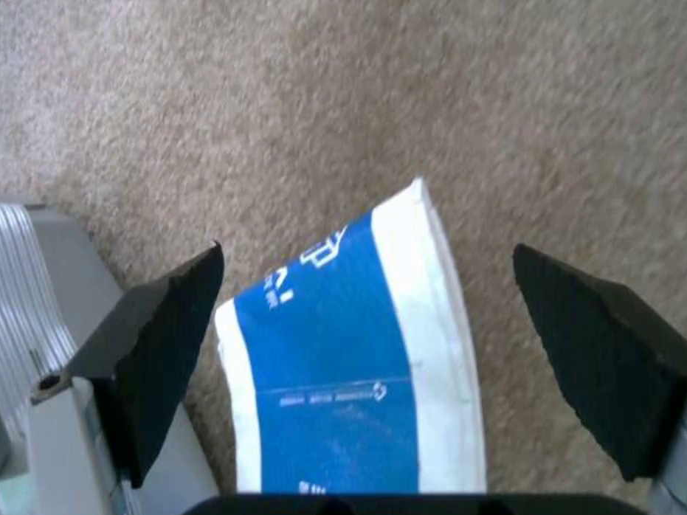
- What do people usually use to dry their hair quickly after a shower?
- A hair dryer
- what is distance between the point at (78, 45) and the point at (84, 313)
(in cm)
- 17.7 cm
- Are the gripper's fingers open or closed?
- Open, spread apart
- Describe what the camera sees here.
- A blue and white item with white printing lies on a brownish carpet, between two dark gripper fingers. A grey object with a ridged surface is at the left edge.
- How far does the point at (36, 230) lie from the point of view of this shot? (in cm)
- 17.9 cm
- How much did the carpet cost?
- I can't tell the carpet's price from a photo.
- dist the point at (210, 393) to the point @ (347, 363)? (in cm)
- 10.3 cm
